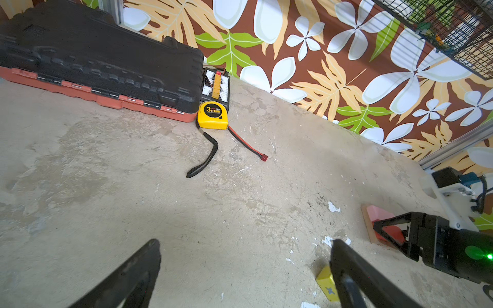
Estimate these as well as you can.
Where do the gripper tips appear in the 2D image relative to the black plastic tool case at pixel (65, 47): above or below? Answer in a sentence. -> The gripper tips appear below the black plastic tool case at pixel (65, 47) in the 2D image.
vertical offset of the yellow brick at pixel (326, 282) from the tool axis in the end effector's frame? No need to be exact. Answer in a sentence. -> It's 17 cm down in the gripper's frame.
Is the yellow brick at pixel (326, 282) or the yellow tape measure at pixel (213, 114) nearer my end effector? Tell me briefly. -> closer: the yellow brick
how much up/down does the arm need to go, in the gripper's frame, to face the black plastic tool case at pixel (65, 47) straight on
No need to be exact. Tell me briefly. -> Just 10 cm up.
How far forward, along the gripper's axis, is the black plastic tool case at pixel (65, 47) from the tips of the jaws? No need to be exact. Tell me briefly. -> About 22 cm along the axis.
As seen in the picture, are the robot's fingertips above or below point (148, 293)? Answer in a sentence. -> In the picture, the robot's fingertips are above point (148, 293).
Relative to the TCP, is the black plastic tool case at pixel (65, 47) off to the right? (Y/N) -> N
